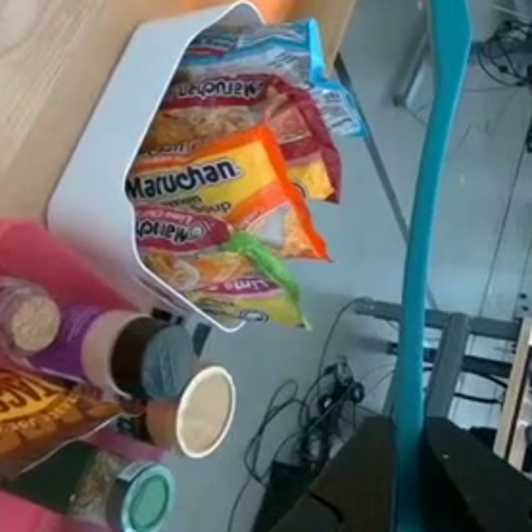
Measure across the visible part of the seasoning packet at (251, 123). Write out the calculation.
True size ≈ 11.7 cm
Edge pixels: (166, 97), (337, 150)
Size in pixels = √((337 − 166)² + (150 − 97)²) = 179 px
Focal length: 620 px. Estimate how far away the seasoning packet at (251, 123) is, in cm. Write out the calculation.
Depth = focal length × true size ÷ size in pixels = 620 × 11.7 ÷ 179 = 40.5 cm
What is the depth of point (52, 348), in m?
0.35
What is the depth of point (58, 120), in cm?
38.1
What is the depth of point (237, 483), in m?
2.31
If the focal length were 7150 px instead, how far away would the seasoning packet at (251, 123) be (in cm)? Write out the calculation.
Depth = focal length × true size ÷ size in pixels = 7150 × 11.7 ÷ 179 = 467.3 cm
